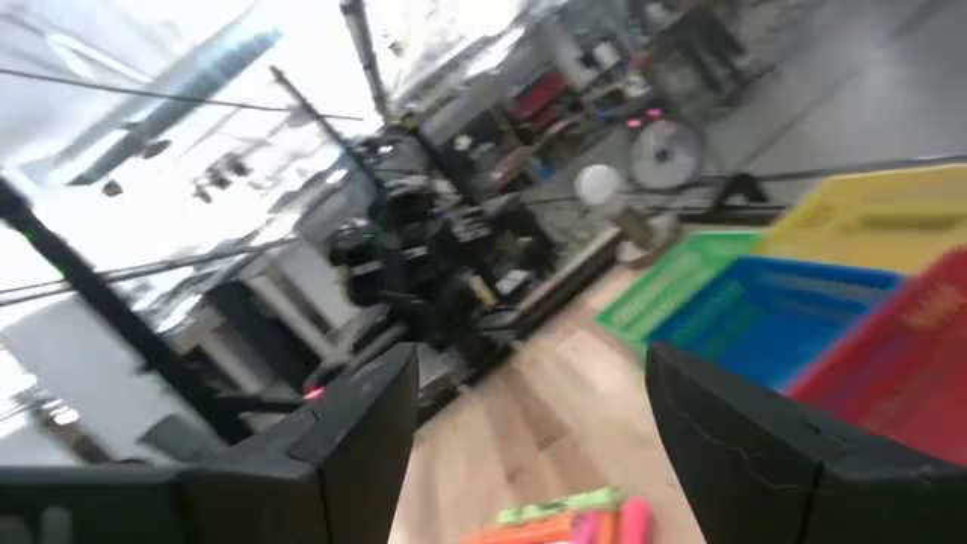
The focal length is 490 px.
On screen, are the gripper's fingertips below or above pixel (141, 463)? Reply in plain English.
In the image, the gripper's fingertips are above pixel (141, 463).
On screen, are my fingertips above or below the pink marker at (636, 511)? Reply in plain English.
The fingertips appear above the pink marker at (636, 511) in the 2D image.
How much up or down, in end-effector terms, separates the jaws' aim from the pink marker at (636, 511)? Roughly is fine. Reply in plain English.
Jog 217 millimeters down.
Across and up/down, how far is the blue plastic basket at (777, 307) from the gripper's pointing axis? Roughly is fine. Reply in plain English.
The in-plane displacement from the gripper axis to the blue plastic basket at (777, 307) amounts to 235 millimeters to the right and 114 millimeters down.
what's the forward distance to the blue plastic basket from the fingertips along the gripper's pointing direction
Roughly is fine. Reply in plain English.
280 millimeters or so.
